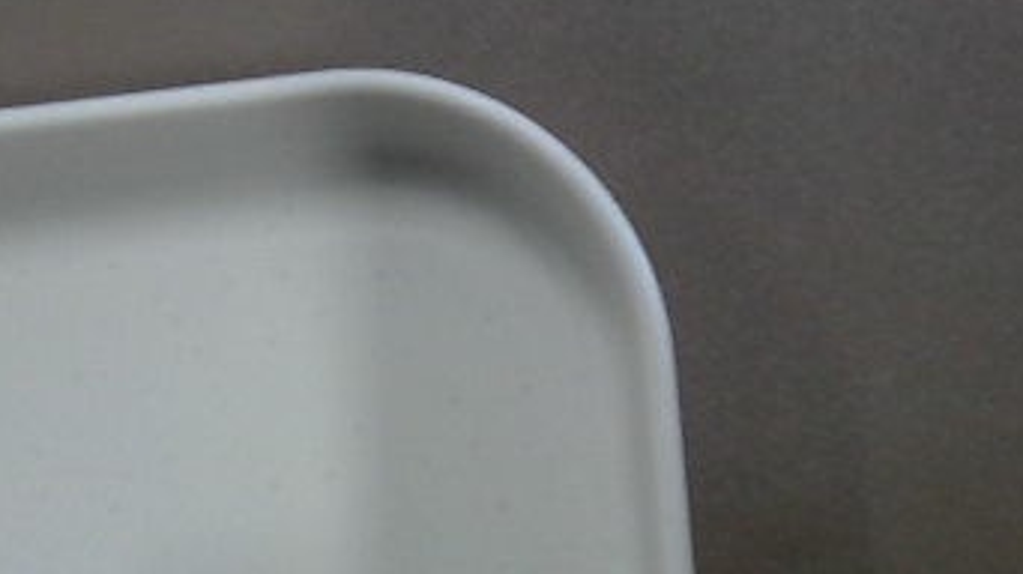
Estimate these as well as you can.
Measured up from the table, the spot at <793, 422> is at 0 centimetres.
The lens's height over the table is 16 centimetres.
